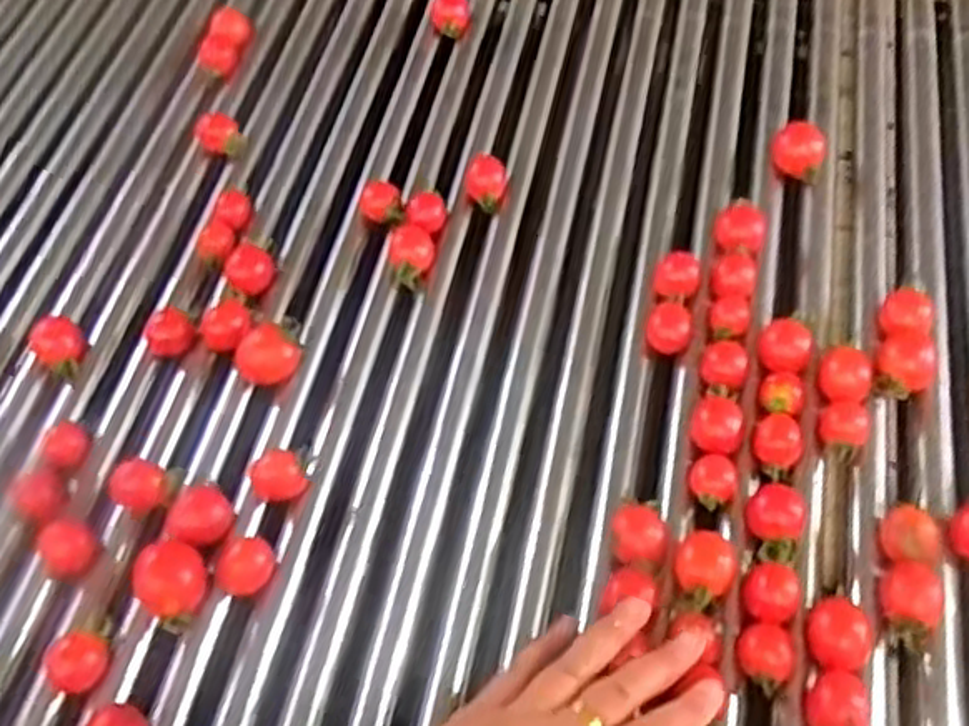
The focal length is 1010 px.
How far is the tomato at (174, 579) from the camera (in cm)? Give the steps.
Edge pixels: (170, 540), (170, 619)
Real span ~ 3.9 cm
Span in pixels = 619 - 540 = 79 px
Depth = focal length * real span / span in pixels = 1010 * 3.9 / 79 = 49.9 cm
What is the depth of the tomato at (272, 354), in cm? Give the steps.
Edge pixels: (288, 334), (244, 380)
Real span ~ 3.7 cm
Span in pixels = sqrt((288 - 244)**2 + (380 - 334)**2) = 64 px
Depth = focal length * real span / span in pixels = 1010 * 3.7 / 64 = 58.4 cm
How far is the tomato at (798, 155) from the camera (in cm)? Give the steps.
Edge pixels: (802, 119), (802, 183)
Real span ~ 4.0 cm
Span in pixels = 183 - 119 = 64 px
Depth = focal length * real span / span in pixels = 1010 * 4.0 / 64 = 63.1 cm
